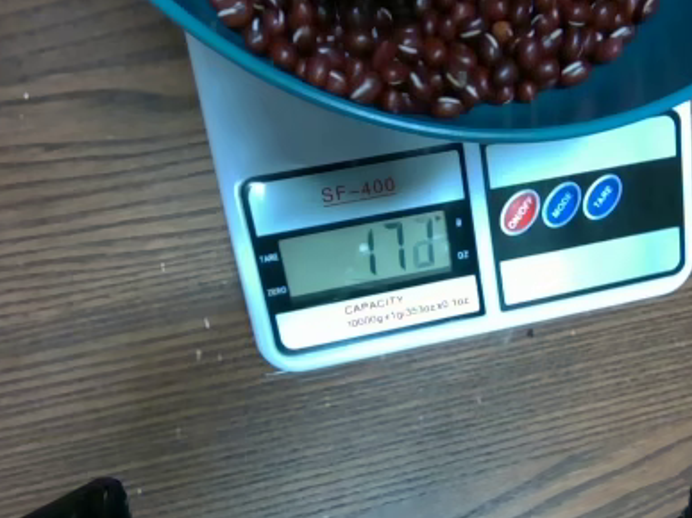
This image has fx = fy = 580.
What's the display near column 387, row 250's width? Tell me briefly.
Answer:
Maybe 1.8 cm.
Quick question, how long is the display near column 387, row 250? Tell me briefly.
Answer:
Maybe 5.2 cm.
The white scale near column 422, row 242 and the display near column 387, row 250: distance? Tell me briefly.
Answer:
Close to 1.2 cm.
